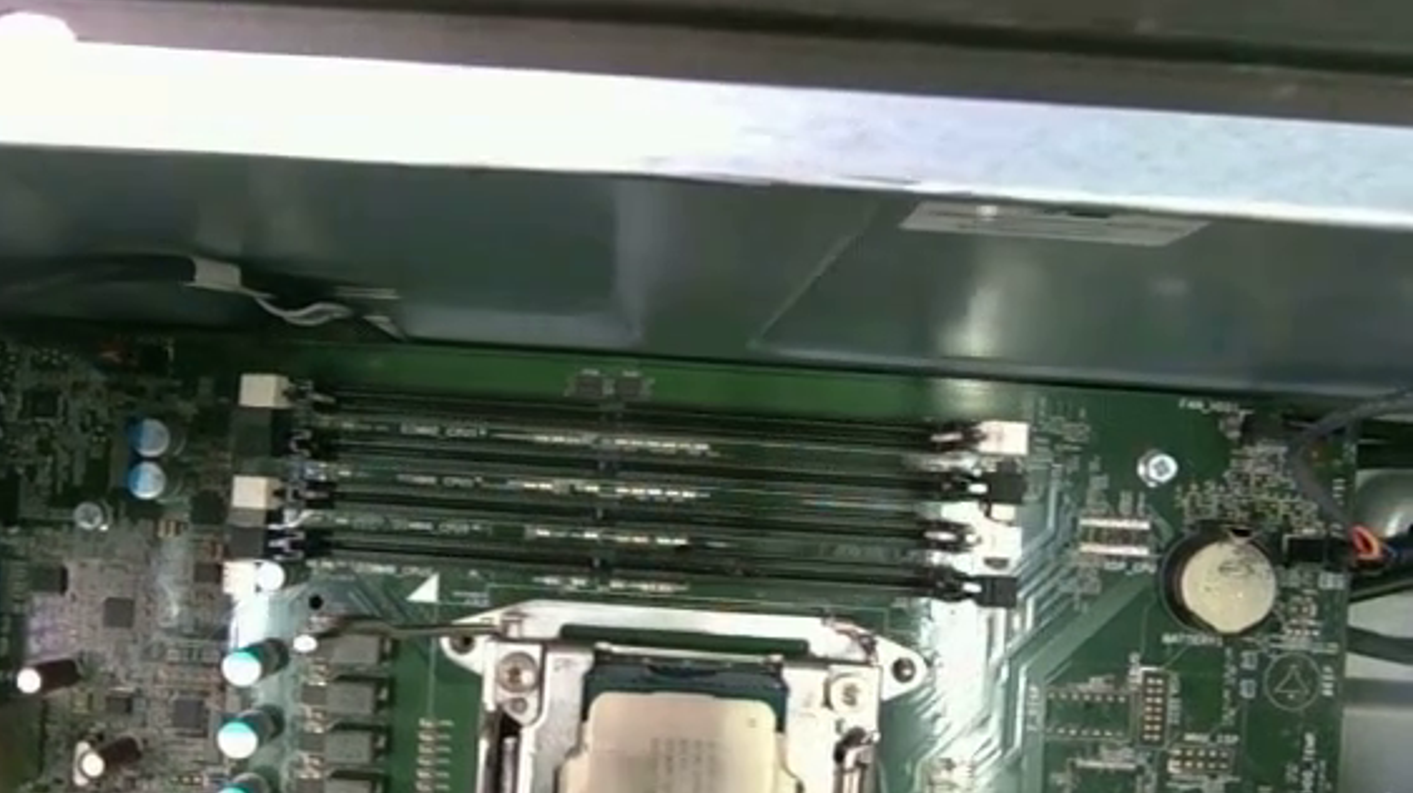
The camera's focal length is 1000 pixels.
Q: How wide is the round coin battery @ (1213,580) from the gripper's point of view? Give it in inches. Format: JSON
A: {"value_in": 1.0}
